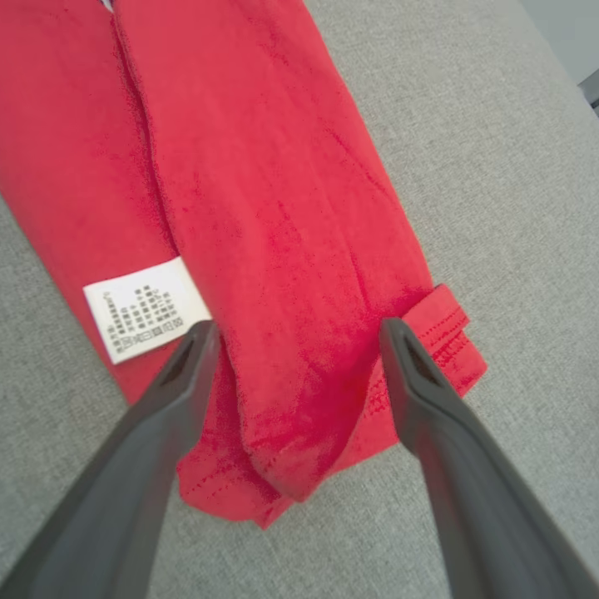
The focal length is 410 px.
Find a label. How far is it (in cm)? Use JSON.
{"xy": [147, 310], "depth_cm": 12.6}
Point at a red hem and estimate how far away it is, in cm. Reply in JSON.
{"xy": [378, 428], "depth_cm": 13.7}
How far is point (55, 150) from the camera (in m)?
0.139
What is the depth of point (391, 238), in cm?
15.8
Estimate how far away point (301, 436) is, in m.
0.120
